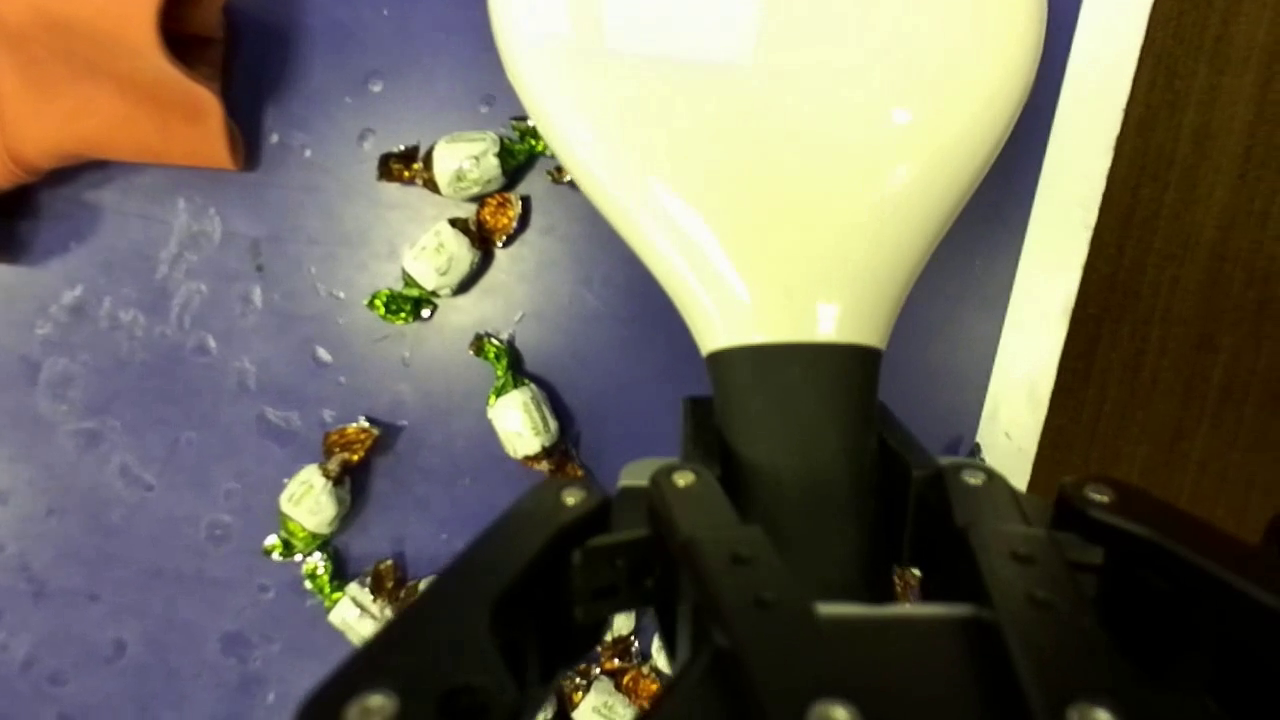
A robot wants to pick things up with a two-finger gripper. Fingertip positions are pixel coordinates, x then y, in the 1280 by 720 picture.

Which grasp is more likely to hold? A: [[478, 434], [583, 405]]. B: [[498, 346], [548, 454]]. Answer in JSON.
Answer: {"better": "A", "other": "too_narrow"}

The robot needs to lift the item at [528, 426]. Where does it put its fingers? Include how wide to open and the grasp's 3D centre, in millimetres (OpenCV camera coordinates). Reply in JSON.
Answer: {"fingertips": [[469, 422], [578, 379]], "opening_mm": 42, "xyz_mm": [-43, 14, 256]}

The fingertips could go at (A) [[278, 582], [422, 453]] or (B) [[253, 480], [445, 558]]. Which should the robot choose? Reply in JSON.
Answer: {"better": "B", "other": "slips"}

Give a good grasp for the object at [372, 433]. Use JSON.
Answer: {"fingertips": [[300, 419], [378, 644]]}

